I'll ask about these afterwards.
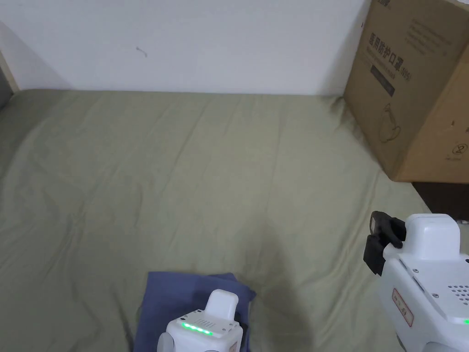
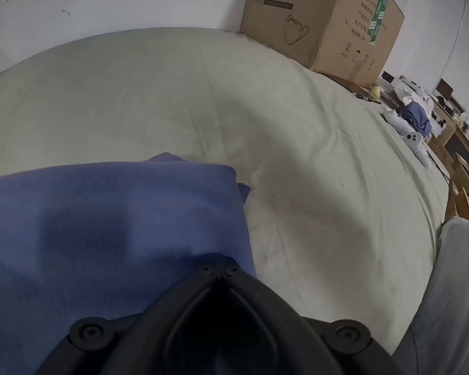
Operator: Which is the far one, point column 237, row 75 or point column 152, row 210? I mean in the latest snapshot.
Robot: point column 237, row 75
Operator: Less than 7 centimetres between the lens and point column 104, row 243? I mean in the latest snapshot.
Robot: no
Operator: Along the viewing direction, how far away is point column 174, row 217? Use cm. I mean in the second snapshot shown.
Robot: 11.6
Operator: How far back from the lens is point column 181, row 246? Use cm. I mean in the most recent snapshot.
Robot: 11.1
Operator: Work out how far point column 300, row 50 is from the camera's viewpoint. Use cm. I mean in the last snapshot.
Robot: 54.0
